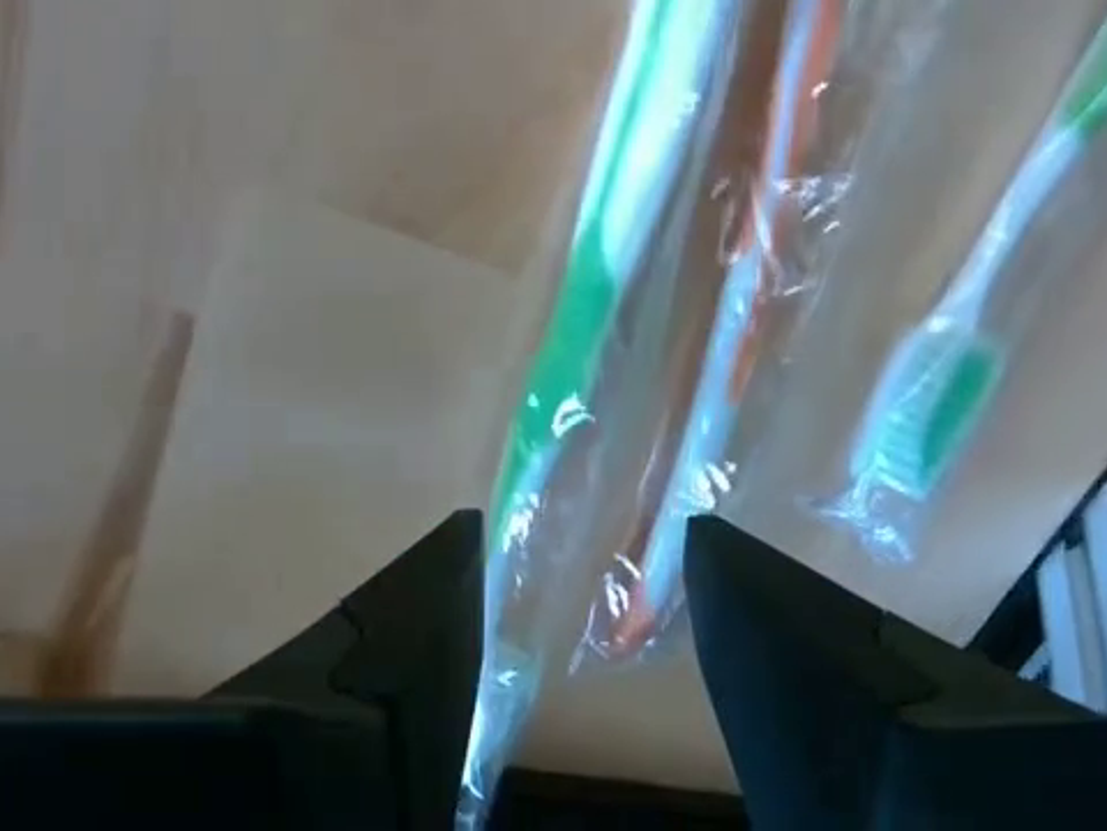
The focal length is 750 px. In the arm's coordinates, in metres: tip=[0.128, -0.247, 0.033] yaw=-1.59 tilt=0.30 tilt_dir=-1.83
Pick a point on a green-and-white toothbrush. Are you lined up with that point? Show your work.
Green-and-white toothbrush: at (520, 543)
Where the gripper would land: (534, 481)
Offset right in the image ≈ -0.003 m
Offset up in the image ≈ -0.013 m
Image right, in the arm's axes = (cos(yaw), sin(yaw)) = (cos(-1.59), sin(-1.59)) = (-0.019, -1.000)
Image up, in the arm's axes = (-sin(yaw), cos(yaw)) = (1.000, -0.019)
Move = offset right · image right + offset up · image up = -0.003 · (-0.019, -1.000) + (-0.013) · (1.000, -0.019) = (-0.013, 0.003) m
Target = tip + move = (0.128, -0.247) + (-0.013, 0.003) = (0.115, -0.244) m
Length of the move = √((-0.013)² + 0.003²) = 0.013 m
Lined up (within 0.02 m)? 0.013 < 0.02, so yes
